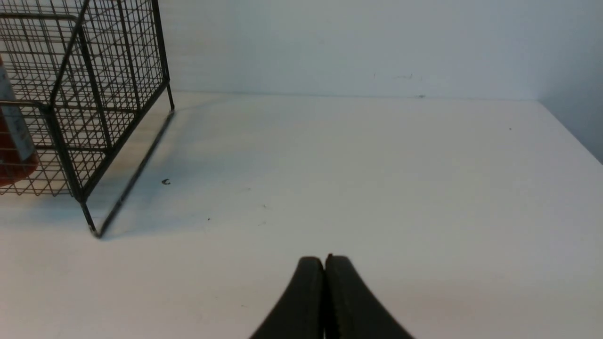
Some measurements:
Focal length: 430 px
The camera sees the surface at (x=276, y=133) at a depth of 51cm.
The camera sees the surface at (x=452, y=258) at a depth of 34cm.
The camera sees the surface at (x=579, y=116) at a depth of 62cm.
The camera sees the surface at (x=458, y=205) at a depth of 40cm.
